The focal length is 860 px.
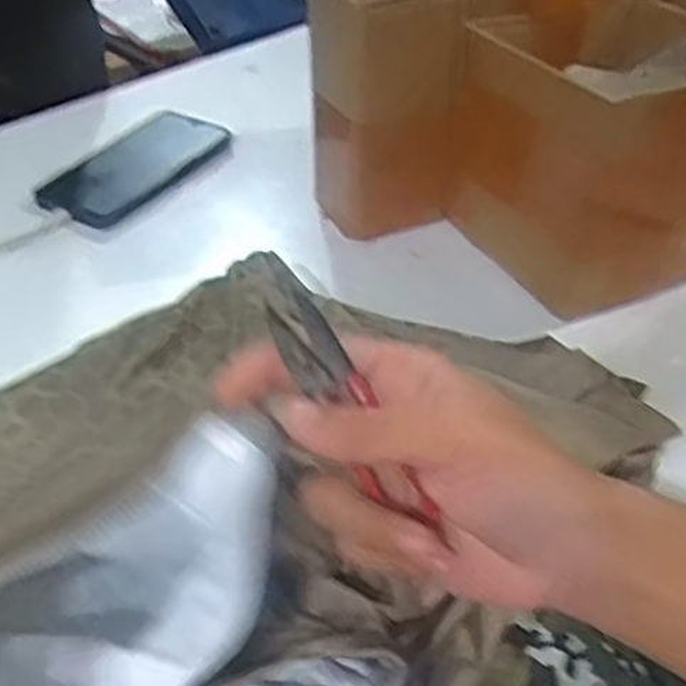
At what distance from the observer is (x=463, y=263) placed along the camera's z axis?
636 mm

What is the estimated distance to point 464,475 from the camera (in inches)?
11.28

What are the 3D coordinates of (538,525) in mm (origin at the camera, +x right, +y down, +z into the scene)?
(67, 63, 293)

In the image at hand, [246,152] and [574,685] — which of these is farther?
[246,152]

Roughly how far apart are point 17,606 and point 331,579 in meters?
0.130

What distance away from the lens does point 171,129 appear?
2.452ft

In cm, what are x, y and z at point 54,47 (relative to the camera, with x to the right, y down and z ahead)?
(-26.5, -27.1, 79.5)

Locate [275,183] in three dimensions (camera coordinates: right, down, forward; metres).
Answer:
(-0.060, -0.141, 0.761)

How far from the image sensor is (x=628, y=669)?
1.158 feet

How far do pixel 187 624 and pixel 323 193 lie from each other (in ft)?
1.420

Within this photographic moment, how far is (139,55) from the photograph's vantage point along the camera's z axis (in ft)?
3.937

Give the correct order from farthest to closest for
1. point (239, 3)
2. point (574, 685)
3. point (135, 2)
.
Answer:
point (135, 2) → point (239, 3) → point (574, 685)

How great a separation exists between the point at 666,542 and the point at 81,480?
27.0 centimetres

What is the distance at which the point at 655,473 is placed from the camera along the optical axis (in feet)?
1.523

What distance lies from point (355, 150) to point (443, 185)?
7.5 cm

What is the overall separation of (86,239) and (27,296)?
0.215 ft

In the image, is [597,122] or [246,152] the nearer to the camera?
[597,122]

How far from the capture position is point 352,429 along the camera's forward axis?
30.2cm

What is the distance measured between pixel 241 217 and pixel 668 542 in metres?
0.521

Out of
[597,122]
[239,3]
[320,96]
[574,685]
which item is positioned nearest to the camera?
[574,685]

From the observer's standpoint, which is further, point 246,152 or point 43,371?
point 246,152

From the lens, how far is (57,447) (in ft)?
1.489

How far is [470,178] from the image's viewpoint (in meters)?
0.619
